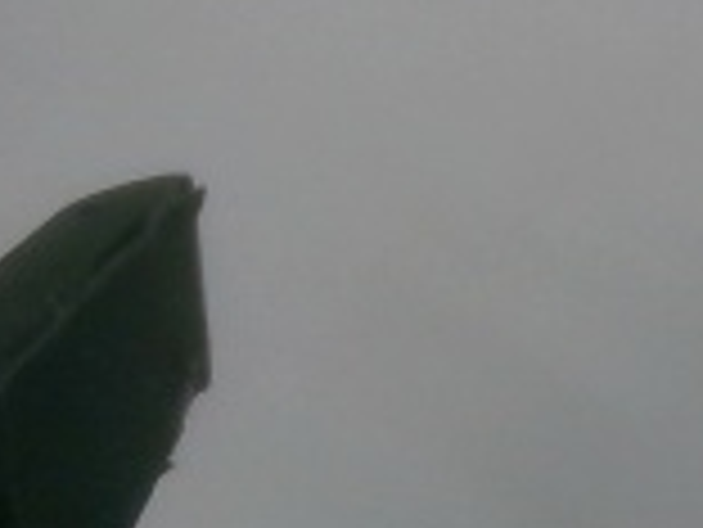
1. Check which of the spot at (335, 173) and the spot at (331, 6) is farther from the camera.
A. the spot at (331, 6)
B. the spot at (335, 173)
A
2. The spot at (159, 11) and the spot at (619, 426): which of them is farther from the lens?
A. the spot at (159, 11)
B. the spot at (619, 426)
A
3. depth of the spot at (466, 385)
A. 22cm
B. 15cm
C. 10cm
A
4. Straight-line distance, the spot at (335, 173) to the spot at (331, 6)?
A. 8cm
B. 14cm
A
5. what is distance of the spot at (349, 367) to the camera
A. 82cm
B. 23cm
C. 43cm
B
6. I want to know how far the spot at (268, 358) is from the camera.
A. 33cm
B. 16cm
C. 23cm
C
